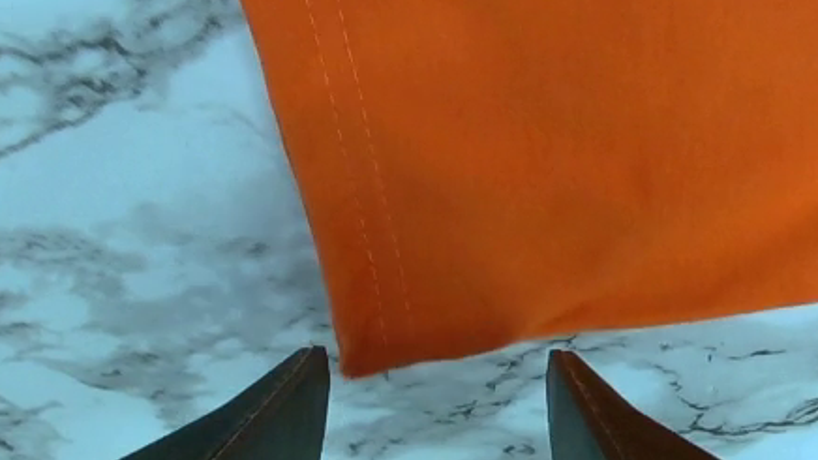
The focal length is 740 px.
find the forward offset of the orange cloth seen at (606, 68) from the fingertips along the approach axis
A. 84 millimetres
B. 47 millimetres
B.
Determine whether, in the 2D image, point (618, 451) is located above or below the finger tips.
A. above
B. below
B.
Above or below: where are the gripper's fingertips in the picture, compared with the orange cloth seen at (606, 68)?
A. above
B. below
B.
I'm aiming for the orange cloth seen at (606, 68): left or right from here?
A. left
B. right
B.
